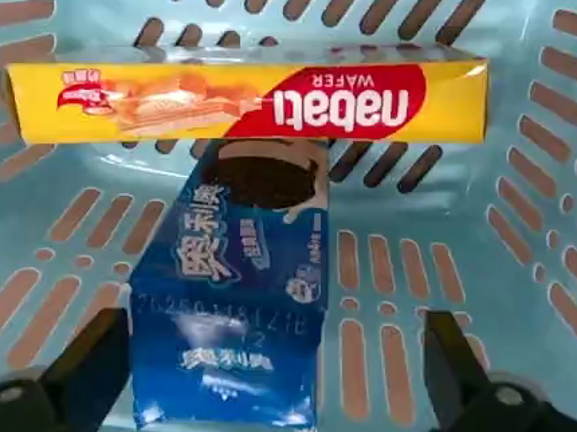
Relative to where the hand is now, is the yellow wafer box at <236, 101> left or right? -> left
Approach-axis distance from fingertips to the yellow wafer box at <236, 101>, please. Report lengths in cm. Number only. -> 6.0
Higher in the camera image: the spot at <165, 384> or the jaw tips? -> the jaw tips
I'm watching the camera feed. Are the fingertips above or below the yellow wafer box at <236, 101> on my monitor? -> below
